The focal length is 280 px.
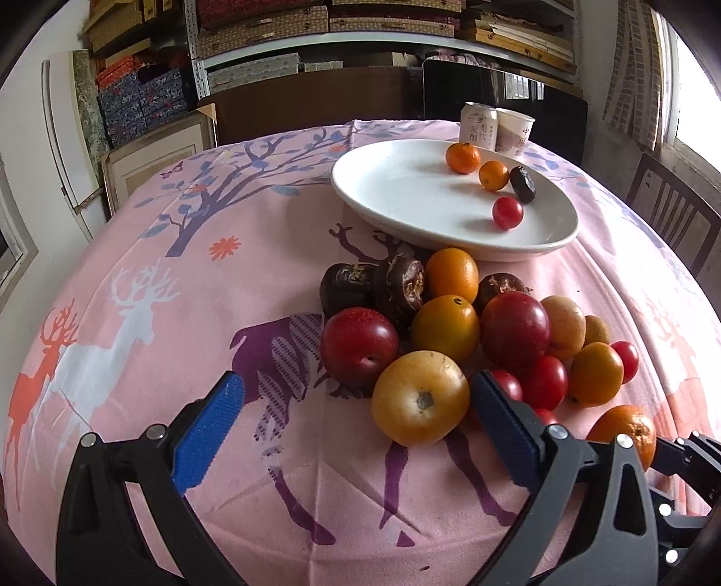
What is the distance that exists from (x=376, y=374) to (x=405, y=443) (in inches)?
1.37

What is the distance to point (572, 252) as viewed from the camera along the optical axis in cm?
20.8

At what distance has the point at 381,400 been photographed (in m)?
0.11

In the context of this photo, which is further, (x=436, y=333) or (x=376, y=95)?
(x=376, y=95)

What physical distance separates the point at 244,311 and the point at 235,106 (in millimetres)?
1131

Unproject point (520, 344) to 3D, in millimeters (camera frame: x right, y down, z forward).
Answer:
(78, 23, 115)

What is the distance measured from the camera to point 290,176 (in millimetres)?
340

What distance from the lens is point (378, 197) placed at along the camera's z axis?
26.0 centimetres

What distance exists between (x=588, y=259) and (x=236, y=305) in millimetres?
313

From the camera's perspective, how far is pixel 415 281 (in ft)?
0.49

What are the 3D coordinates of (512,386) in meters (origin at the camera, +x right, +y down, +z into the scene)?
(0.070, 0.040, 0.107)

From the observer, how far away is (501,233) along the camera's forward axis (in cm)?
21.7

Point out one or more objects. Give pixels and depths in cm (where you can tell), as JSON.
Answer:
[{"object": "yellow fruit", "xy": [419, 399], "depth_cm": 10.4}, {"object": "wooden chair", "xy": [672, 212]}, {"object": "drink can", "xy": [478, 122], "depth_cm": 34.3}, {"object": "paper cup", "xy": [516, 129], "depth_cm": 33.7}]

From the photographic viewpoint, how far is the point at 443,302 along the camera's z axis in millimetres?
131

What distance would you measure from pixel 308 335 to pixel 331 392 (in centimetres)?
4.1

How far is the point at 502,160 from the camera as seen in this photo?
301 mm

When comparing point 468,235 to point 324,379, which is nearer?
point 324,379
